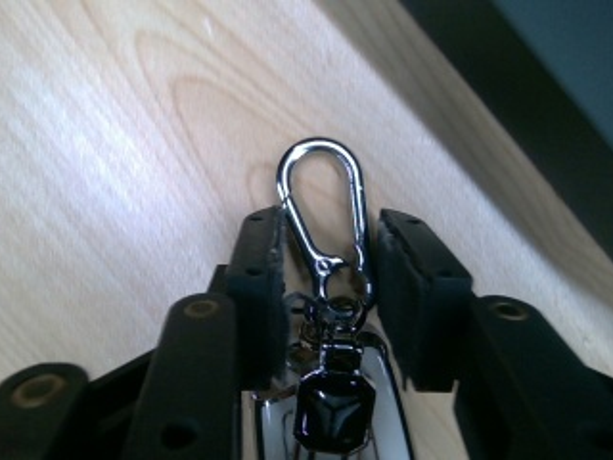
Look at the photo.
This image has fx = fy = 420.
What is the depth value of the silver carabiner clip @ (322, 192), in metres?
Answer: about 0.110m
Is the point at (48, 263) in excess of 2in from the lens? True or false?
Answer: true
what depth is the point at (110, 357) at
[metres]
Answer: about 0.112m
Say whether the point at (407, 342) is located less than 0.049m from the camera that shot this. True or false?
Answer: false
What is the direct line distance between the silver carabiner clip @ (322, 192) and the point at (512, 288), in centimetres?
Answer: about 5.7cm
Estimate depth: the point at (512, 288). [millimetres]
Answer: about 113mm
